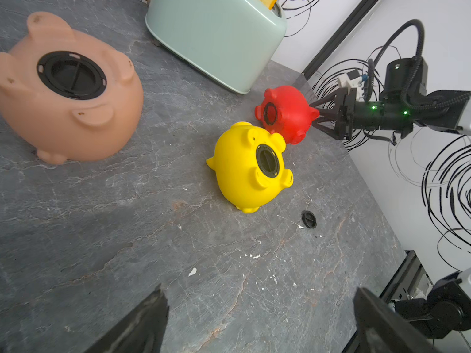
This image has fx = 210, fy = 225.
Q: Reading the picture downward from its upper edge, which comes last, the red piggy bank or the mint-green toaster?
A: the red piggy bank
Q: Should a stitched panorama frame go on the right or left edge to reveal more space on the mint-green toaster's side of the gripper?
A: left
